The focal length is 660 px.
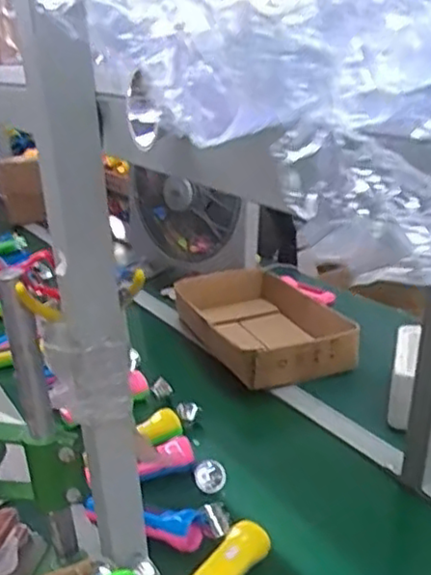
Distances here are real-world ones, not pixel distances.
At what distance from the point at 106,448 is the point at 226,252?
1.024 m

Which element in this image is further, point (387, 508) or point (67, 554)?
point (387, 508)

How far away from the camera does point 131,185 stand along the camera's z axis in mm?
1908

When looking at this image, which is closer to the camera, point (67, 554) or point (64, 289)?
point (64, 289)

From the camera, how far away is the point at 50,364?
613 millimetres

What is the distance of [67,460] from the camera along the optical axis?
0.635 m

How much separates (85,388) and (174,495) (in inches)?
15.44

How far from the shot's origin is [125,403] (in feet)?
1.948

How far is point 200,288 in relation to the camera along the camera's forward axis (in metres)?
1.525

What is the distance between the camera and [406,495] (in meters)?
0.903

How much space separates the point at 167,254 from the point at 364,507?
963 millimetres

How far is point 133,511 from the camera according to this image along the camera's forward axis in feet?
2.048

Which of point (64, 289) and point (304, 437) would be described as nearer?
point (64, 289)

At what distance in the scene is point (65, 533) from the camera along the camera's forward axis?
0.655 m

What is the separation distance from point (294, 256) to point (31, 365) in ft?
4.472

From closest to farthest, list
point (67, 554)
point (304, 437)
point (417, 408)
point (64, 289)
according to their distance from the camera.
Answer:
point (64, 289)
point (67, 554)
point (417, 408)
point (304, 437)

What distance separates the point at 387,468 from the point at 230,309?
0.629 metres

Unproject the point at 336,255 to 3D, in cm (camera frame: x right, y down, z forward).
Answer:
(34.4, -7.8, 199.2)

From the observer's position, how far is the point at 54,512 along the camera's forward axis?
65.2 centimetres

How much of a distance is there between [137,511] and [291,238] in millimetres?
1302

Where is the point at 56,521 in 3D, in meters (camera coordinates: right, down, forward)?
(-0.168, 0.246, 0.654)

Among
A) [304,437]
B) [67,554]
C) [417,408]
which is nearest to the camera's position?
[67,554]

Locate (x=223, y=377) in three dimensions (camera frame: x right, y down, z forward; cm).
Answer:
(1.4, 17.5, 125.8)
